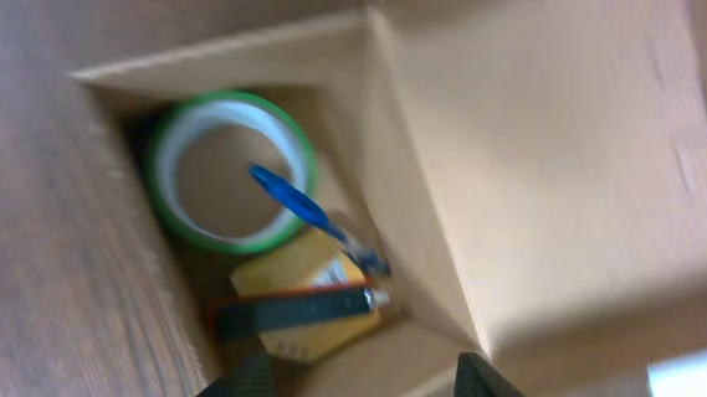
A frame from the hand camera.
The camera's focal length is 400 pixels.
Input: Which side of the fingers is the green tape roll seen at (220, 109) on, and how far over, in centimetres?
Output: 8.5 cm left
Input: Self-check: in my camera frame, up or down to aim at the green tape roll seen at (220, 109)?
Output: up
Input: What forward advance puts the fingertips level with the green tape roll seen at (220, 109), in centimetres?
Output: 16.7 cm
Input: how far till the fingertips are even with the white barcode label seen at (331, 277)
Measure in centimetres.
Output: 16.1 cm
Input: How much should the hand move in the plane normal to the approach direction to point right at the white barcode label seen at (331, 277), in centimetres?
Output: 2.3 cm left; 7.6 cm down
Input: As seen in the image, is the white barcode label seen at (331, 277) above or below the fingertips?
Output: above
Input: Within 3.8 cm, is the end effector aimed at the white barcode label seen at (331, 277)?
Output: no
